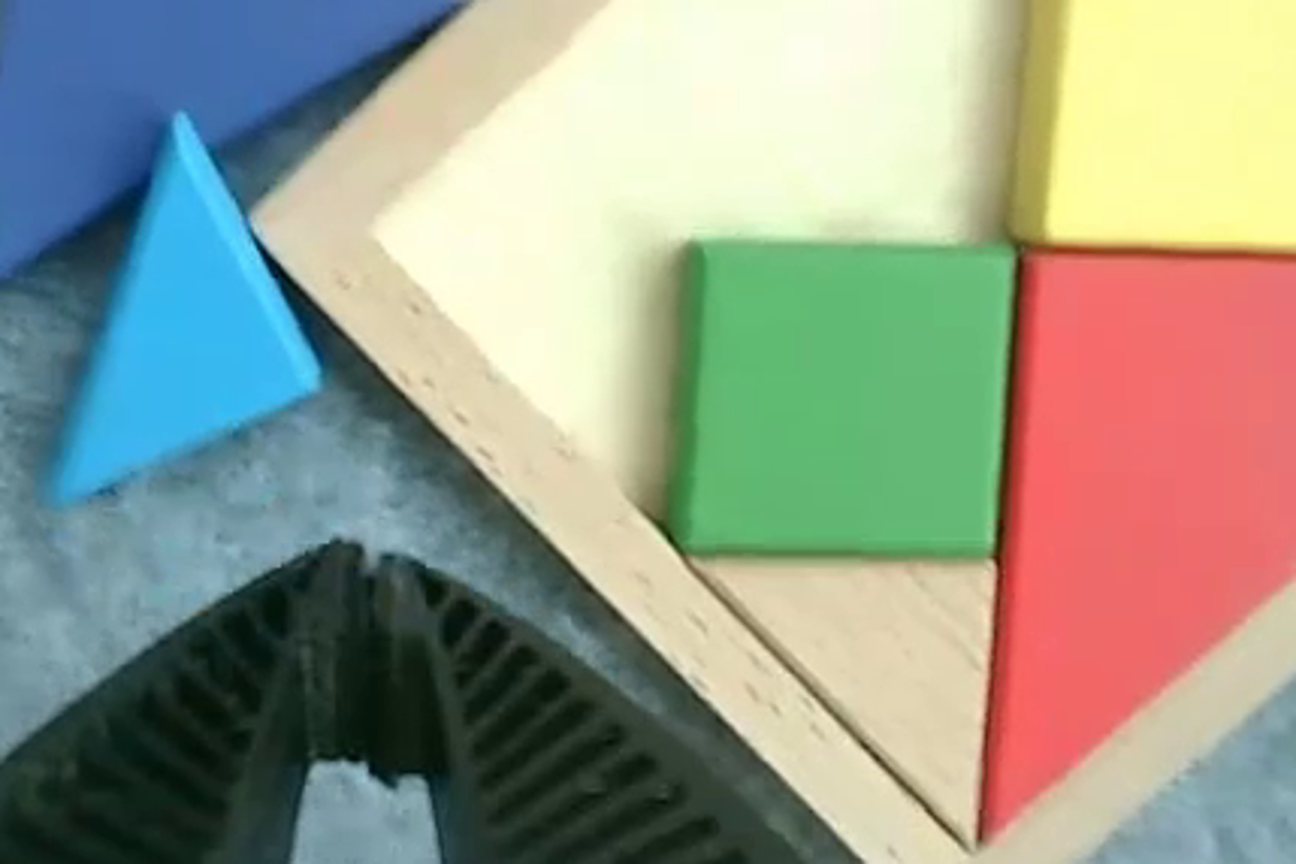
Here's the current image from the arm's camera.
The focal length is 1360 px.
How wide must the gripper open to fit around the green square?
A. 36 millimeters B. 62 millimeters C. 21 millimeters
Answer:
A.
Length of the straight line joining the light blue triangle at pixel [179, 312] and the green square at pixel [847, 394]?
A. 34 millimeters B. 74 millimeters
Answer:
B.
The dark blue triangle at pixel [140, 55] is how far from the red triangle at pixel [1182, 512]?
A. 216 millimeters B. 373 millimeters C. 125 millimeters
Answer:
C.
